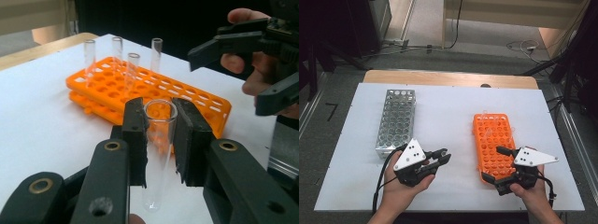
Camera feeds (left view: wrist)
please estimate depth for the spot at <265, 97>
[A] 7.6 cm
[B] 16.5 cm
B
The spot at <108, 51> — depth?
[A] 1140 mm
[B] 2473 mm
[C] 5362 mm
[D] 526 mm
D
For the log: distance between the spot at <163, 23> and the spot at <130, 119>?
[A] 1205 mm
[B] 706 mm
A
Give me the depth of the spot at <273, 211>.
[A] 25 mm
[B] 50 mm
B
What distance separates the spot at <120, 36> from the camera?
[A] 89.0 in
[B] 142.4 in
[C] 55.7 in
C
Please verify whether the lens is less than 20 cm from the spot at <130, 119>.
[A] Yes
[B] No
A
